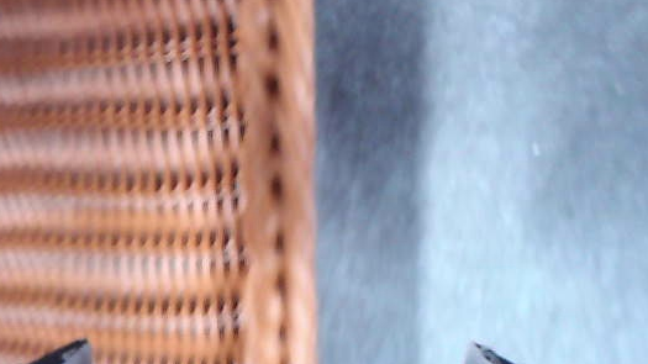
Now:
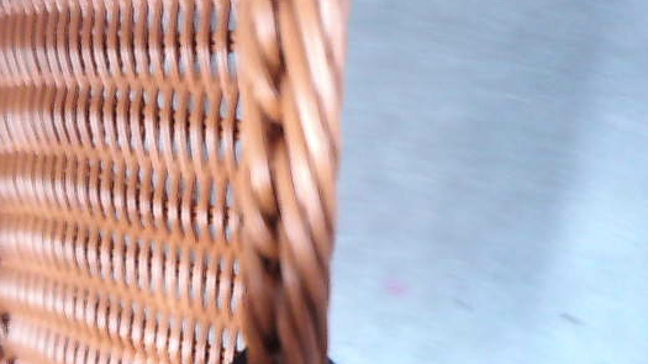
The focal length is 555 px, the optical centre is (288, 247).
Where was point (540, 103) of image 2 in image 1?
[580, 162]
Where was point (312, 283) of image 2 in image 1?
moved
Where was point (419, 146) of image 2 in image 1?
[374, 242]
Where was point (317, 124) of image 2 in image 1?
moved
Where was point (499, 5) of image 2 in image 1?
out of view
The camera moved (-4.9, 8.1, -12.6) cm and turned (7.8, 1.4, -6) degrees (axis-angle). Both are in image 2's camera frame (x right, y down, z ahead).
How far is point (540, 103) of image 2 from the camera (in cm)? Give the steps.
Match in image 1: (580, 162)
Lens distortion: small
Without the rotation = (580, 162) rotated by (-7.8, -1.4, 6) degrees = (564, 268)
Shift in y = 268 - 103 = 165 px
Pixels from centre = 268 - 247 = 21 px
Depth = (focal length · move down - pixels from centre · move ahead) / shift = (555 · 8.1 - 21 · (-12.6)) / 165 = (4495.5 - (-264.6)) / 165 = 4760.1 / 165 = 28.8 cm
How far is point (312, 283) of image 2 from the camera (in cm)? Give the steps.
Match in image 1: it moved, so can't triangulate
Estimated depth ≈ 8.8 cm
